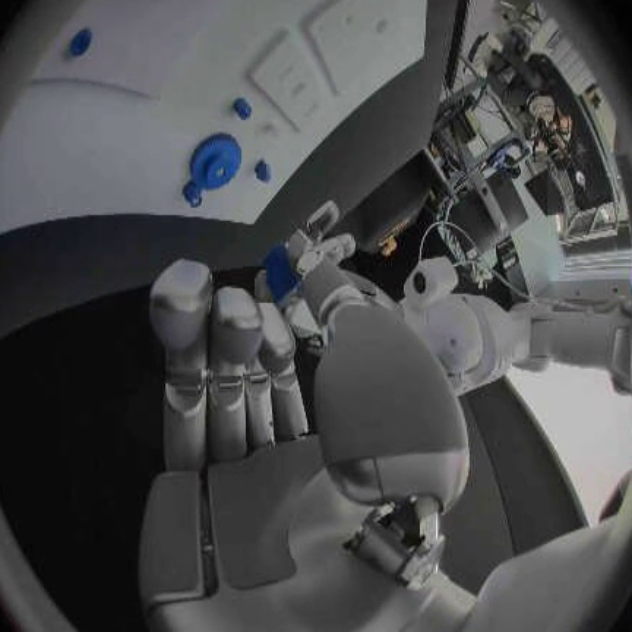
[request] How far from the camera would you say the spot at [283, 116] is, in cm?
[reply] 18.4
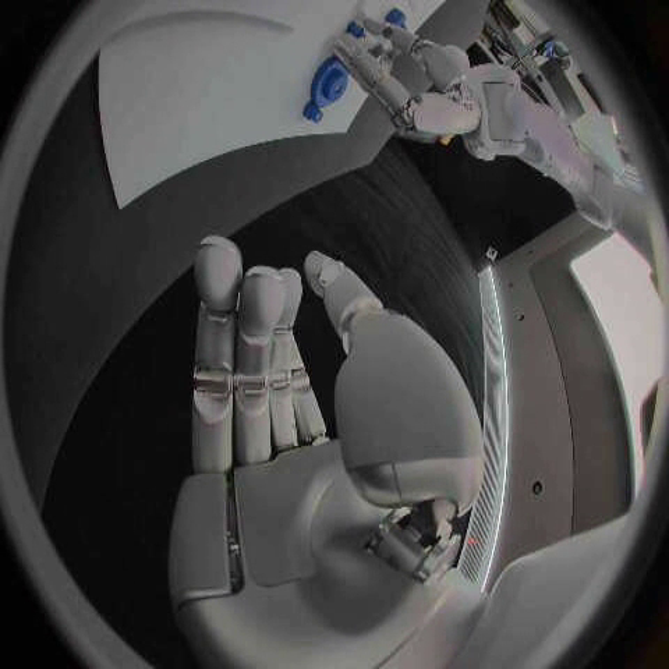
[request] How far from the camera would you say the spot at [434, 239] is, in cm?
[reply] 168.5
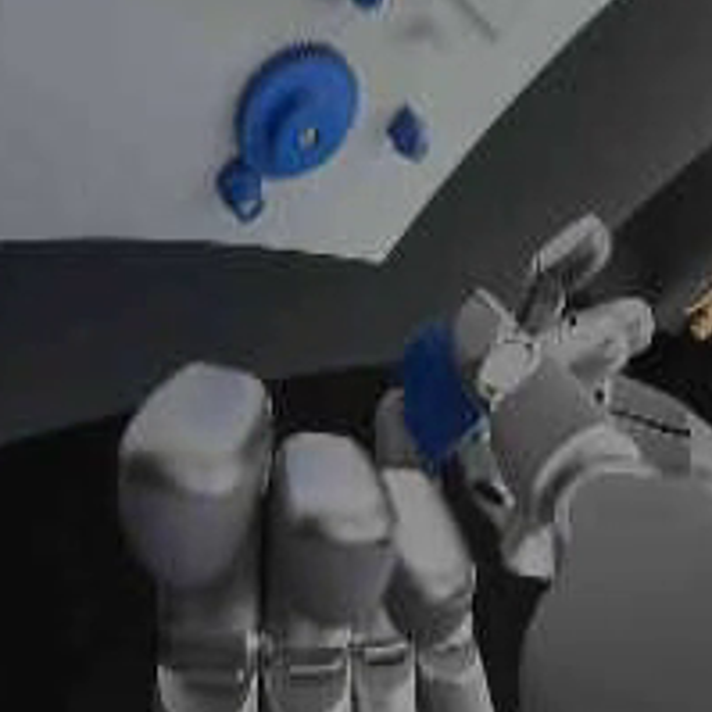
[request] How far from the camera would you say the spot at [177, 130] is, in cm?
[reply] 20.9
